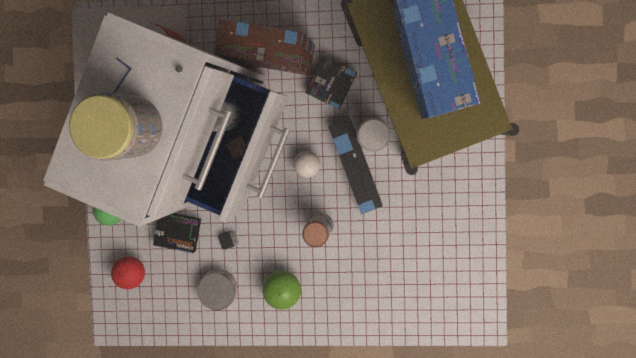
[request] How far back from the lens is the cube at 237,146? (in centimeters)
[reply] 136cm
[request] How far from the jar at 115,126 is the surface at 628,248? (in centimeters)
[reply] 178cm
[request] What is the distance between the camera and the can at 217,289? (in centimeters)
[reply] 157cm
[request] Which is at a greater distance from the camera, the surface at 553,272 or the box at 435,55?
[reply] The surface at 553,272
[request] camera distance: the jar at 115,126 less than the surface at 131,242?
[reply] Yes
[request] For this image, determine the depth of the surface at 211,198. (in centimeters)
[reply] 136cm
